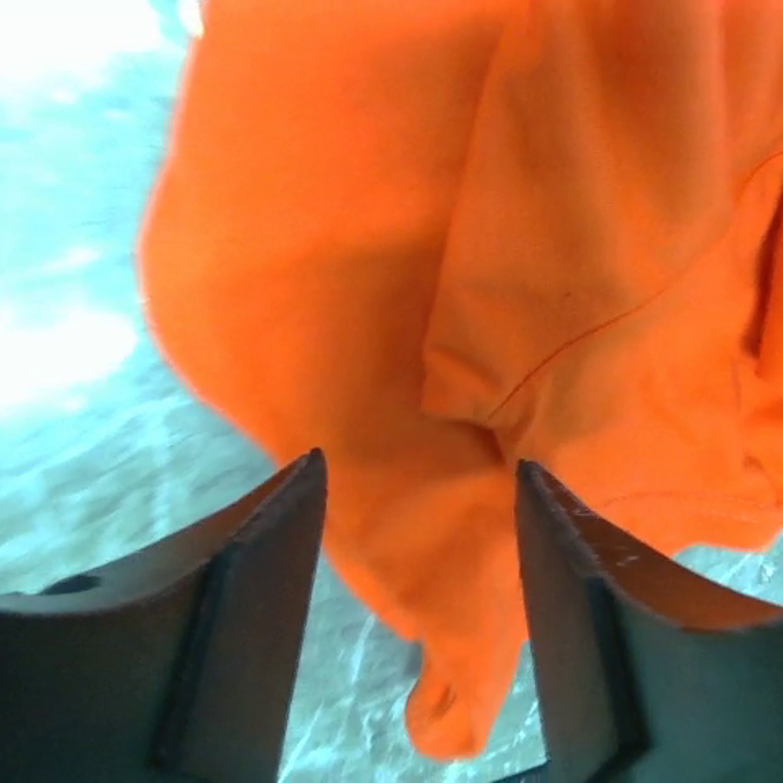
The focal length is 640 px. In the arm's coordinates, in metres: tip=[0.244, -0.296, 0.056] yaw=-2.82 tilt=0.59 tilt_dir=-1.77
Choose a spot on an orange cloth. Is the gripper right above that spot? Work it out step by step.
Orange cloth: pixel (637, 245)
Going straight down, the gripper lands at: (390, 421)
Offset right in the picture ≈ 0.049 m
Offset up in the picture ≈ 0.050 m
Picture right, in the arm's axes = (cos(yaw), sin(yaw)) = (cos(-2.82), sin(-2.82)) = (-0.949, -0.316)
Picture up, in the arm's axes = (-sin(yaw), cos(yaw)) = (0.316, -0.949)
Move = offset right × picture right + offset up × picture up = 0.049 × (-0.949, -0.316) + 0.050 × (0.316, -0.949) = (-0.031, -0.063) m
Goal = tip + move = (0.244, -0.296) + (-0.031, -0.063) = (0.213, -0.359) m
Length of the move = √((-0.031)² + (-0.063)²) = 0.070 m
Lined up (within 0.02 m)? 0.070 ≥ 0.02, so no
